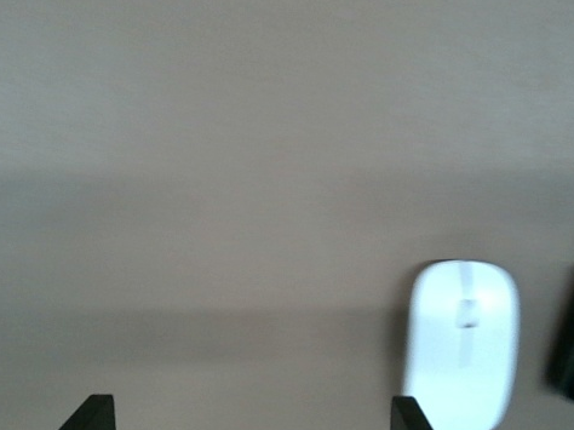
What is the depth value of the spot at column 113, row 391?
11.0 inches
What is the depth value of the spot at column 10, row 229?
10.5 inches
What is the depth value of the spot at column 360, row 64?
10.1 inches
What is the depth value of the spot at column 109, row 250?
10.6 inches
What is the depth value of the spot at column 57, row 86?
10.1 inches
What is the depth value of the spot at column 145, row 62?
10.0 inches
